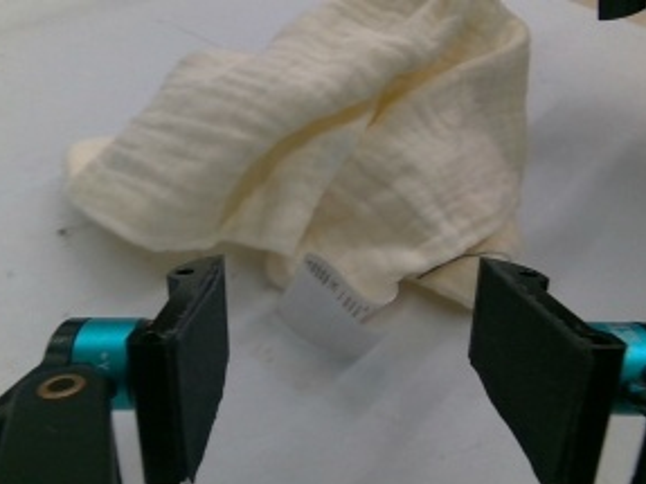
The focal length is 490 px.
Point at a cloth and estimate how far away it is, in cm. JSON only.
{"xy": [332, 147], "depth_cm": 17.5}
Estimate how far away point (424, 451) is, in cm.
16.0
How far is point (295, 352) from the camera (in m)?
0.18
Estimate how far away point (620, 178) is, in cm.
27.3
